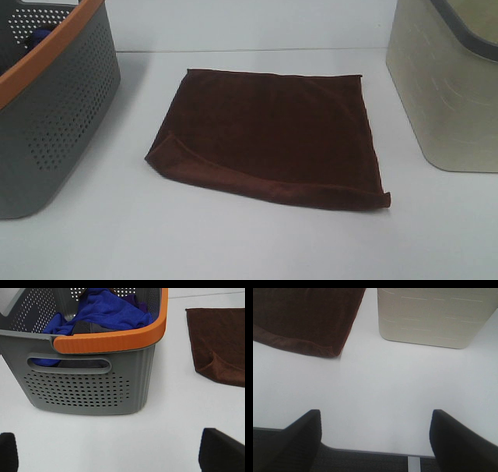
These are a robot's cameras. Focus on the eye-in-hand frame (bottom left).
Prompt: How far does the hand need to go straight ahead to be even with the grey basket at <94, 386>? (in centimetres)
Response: 24

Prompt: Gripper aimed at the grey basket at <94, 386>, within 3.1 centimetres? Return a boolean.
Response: false

